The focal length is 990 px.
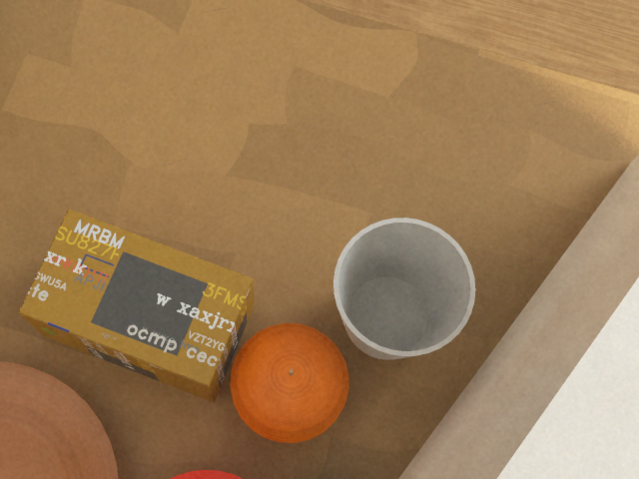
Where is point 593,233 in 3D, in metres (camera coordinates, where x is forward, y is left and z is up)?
(0.600, -0.166, 0.004)

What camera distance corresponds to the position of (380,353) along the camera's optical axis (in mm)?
605

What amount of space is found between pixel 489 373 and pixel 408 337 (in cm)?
10.1

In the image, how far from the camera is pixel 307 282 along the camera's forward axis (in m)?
0.68

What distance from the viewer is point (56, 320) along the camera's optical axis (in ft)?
1.94

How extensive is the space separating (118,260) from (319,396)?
0.484 ft

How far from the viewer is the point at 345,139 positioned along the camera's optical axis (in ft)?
2.34

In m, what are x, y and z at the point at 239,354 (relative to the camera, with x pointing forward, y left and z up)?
(0.617, 0.050, -0.072)

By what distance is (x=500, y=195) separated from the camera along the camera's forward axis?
70.9cm

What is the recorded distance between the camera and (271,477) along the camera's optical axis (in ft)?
2.11

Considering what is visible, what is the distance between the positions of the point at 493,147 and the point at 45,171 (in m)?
0.32

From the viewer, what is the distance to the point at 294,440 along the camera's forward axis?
0.61 m

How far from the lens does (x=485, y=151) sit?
0.72m

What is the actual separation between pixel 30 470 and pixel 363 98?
346 millimetres

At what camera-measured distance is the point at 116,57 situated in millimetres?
723

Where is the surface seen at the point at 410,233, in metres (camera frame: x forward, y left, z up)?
(0.619, -0.057, 0.004)
